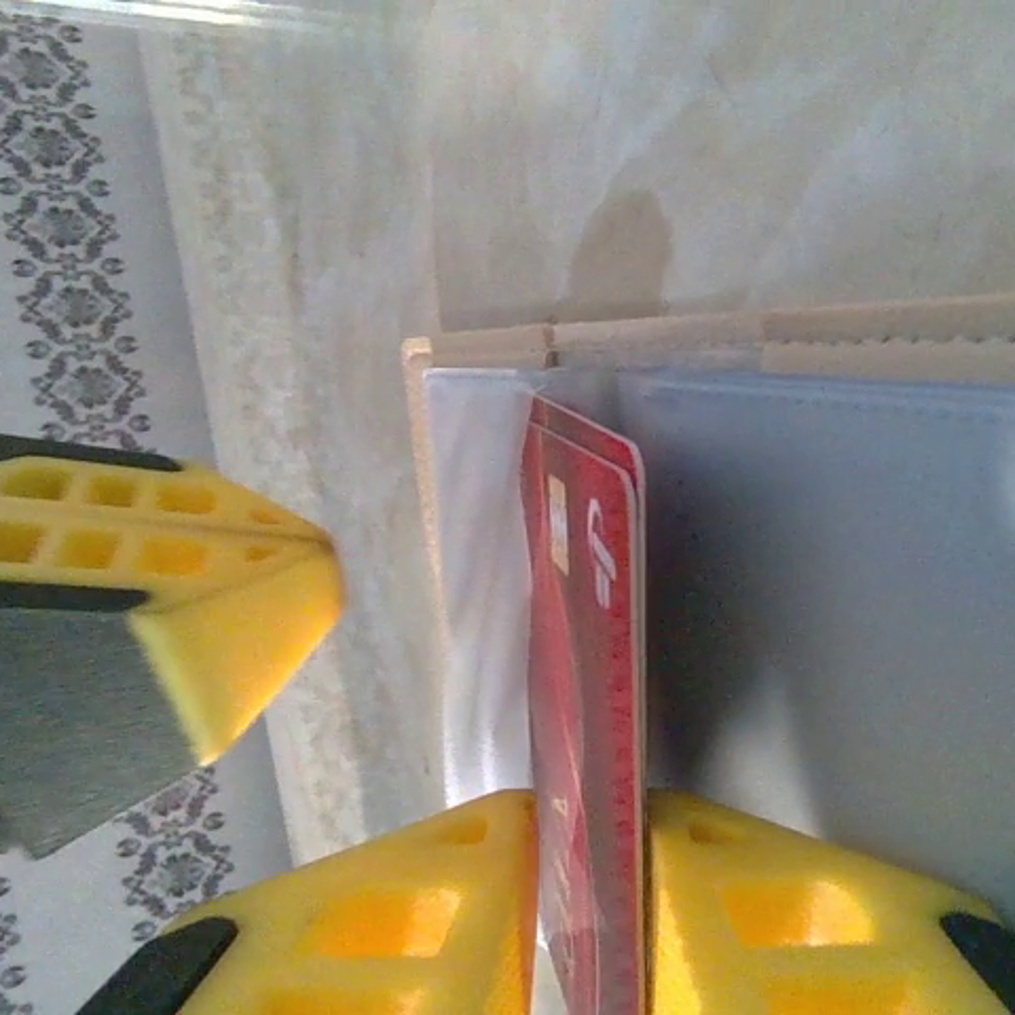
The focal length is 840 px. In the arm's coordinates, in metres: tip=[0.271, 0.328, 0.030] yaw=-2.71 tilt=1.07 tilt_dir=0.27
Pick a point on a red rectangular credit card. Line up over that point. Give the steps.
Red rectangular credit card: pixel (580, 502)
Where the gripper would land: (593, 830)
Offset right in the picture ≈ -0.005 m
Offset up in the picture ≈ 0.037 m
Picture right, in the arm's axes = (cos(yaw), sin(yaw)) = (cos(-2.71), sin(-2.71)) = (-0.908, -0.418)
Picture up, in the arm's axes = (-sin(yaw), cos(yaw)) = (0.418, -0.908)
Move = offset right × picture right + offset up × picture up = -0.005 × (-0.908, -0.418) + 0.037 × (0.418, -0.908) = (0.020, -0.032) m
Target = tip + move = (0.271, 0.328) + (0.020, -0.032) = (0.291, 0.296) m
Length of the move = √(0.020² + (-0.032)²) = 0.038 m
Lined up to begin with (within 0.02 m)? 0.038 ≥ 0.02, so no
